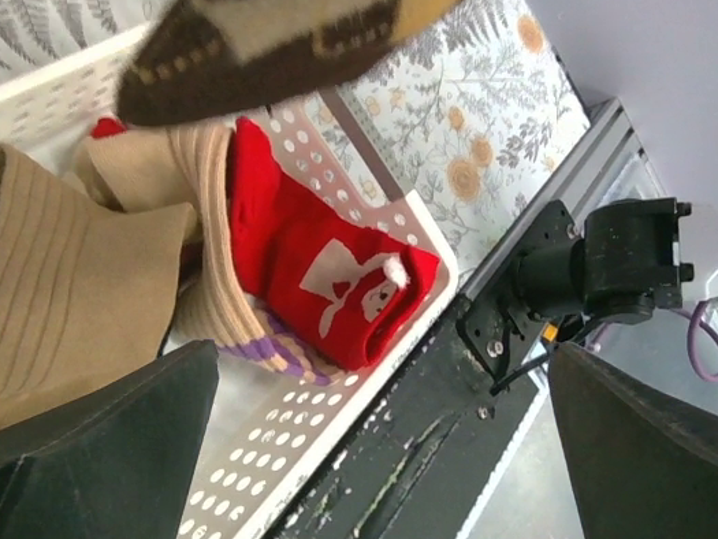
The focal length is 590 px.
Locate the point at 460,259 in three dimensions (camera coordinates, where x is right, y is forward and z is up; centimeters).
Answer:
(8.6, 49.2, 0.8)

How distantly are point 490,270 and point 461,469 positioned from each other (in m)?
0.170

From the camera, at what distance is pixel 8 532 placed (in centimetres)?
7.0

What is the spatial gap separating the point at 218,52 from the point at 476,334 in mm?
388

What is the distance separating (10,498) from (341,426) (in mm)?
240

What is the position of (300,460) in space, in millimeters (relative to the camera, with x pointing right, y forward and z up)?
(-28, 284, -92)

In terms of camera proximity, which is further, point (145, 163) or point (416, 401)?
point (416, 401)

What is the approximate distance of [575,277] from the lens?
46.8 cm

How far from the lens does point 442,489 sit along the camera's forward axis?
43.5 cm

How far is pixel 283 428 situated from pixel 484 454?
213 mm

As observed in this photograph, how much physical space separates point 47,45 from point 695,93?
642mm

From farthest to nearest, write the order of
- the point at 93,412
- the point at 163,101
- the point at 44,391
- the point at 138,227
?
the point at 138,227 → the point at 44,391 → the point at 163,101 → the point at 93,412

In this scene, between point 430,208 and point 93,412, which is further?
point 430,208

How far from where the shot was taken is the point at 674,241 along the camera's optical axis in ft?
1.302

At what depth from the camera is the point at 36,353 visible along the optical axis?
0.233m

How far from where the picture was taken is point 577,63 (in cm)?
69.7

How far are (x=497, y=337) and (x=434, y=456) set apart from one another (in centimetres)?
11.7

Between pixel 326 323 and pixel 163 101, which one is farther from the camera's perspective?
pixel 326 323

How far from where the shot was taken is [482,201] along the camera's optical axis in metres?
0.522

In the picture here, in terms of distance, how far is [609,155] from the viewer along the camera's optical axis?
66.6cm

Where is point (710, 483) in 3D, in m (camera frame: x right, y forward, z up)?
(0.045, 0.072, -0.028)

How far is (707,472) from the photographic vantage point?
0.073m

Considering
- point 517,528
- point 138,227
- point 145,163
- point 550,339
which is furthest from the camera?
point 550,339
